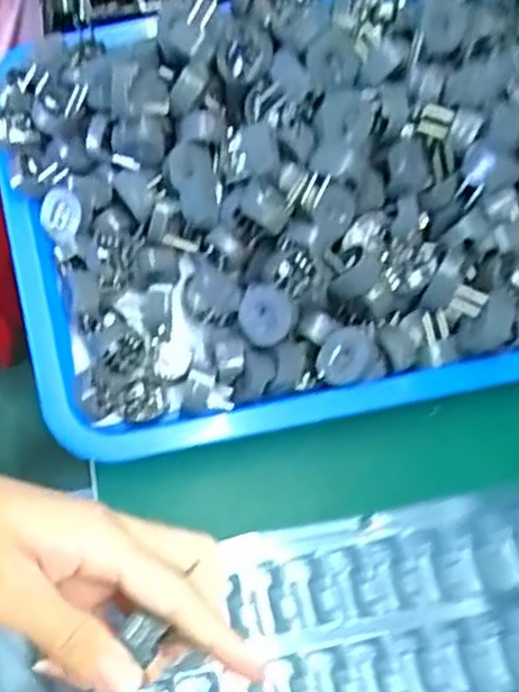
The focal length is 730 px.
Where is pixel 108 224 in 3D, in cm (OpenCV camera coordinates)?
(-8.6, -6.5, 41.4)

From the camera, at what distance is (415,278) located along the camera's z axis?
413 millimetres

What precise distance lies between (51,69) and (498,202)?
0.809ft

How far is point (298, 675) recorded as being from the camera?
0.336 metres

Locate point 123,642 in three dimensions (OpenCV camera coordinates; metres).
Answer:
(-0.048, 0.106, 0.245)

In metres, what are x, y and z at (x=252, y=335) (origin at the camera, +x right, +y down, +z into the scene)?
(-0.006, -0.003, 0.390)

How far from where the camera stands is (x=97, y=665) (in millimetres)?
237

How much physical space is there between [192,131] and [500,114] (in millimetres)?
157

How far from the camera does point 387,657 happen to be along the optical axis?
0.345 metres

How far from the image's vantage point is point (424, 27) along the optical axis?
0.438 meters

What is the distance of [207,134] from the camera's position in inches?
16.66

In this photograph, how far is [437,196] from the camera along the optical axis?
0.433 metres

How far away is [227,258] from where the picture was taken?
417 mm

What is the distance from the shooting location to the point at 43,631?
234 millimetres
